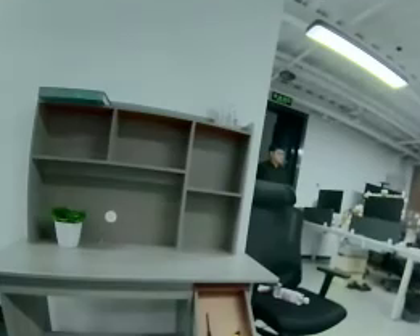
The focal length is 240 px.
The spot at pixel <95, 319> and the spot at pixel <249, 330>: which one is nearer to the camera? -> spot at pixel <249, 330>
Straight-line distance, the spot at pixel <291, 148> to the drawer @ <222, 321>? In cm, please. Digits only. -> 365.9
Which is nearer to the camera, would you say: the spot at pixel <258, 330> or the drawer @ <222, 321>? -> drawer @ <222, 321>
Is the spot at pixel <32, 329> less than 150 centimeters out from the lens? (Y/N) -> Y.
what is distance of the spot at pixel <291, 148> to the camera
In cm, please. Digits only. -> 401.4
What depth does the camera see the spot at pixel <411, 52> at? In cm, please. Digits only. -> 208.8
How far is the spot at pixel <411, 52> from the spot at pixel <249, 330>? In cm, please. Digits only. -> 301.5
